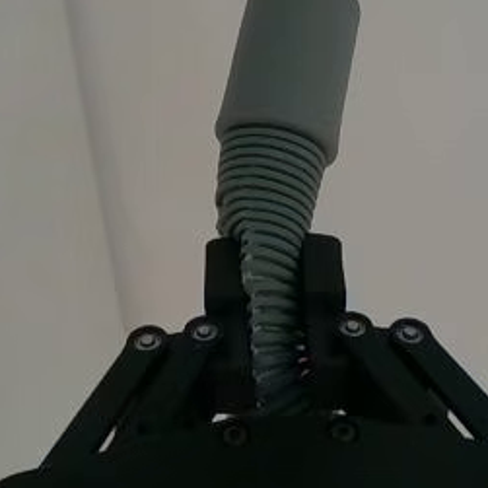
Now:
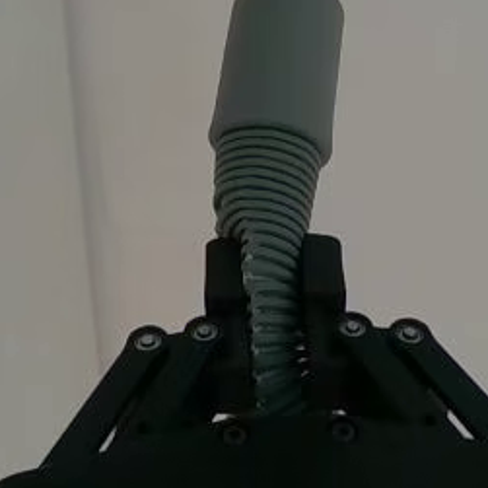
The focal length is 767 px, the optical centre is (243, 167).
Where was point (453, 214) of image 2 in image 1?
[477, 204]
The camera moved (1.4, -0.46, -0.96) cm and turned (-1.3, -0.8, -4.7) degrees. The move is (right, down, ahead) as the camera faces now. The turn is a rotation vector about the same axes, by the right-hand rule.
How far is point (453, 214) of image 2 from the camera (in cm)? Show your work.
Same point in image 1: (477, 204)
Lens distortion: small
With the camera's turn undone = (477, 204) rotated by (1.3, 0.8, 4.7) degrees = (485, 206)
Disparity in x = 485 − 453 = 32 px
Pixels from centre = 485 − 243 = 242 px
Depth = (focal length × move right − pixels from centre × move ahead) / disparity = (767 × 1.4 − 242 × (-0.96)) / 32 = (1073.8 − (-232.32)) / 32 = 1306.12 / 32 = 40.8 cm
